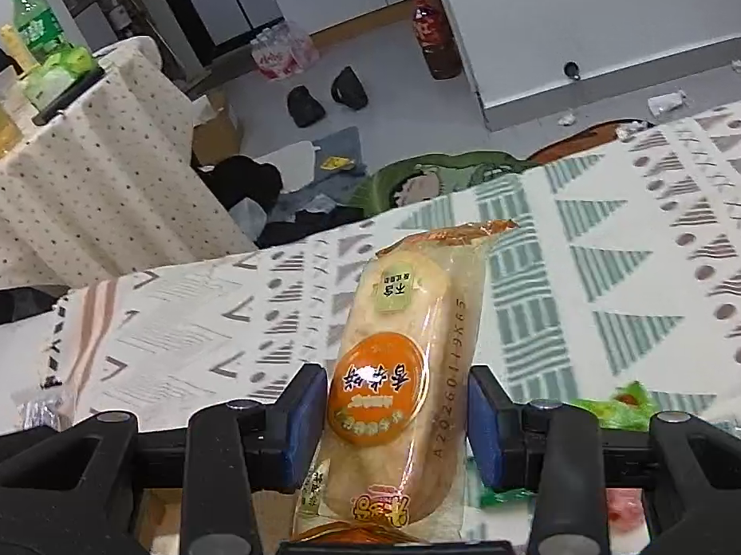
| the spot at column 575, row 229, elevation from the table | 0.0 cm. |
